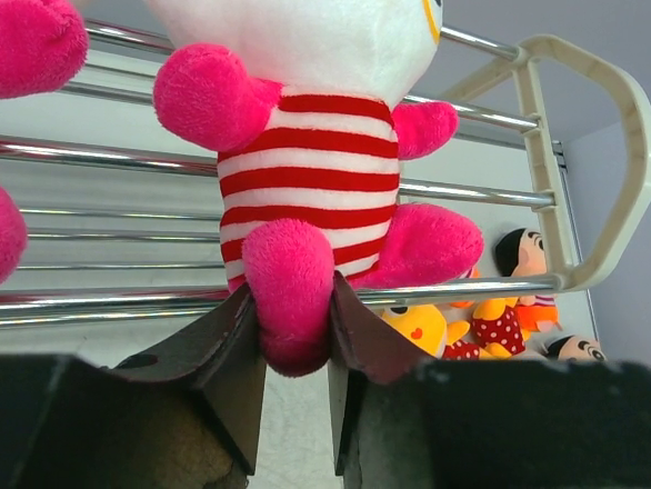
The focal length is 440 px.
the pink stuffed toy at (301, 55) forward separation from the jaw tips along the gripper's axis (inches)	1.4
